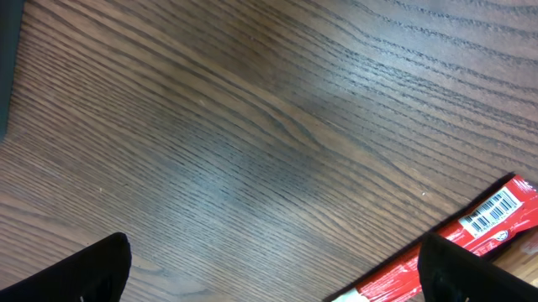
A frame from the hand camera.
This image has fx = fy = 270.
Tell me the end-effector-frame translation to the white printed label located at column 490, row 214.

right by 0.135 meters, down by 0.035 meters, forward by 0.061 meters

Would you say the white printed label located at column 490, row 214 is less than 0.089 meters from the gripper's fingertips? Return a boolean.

false

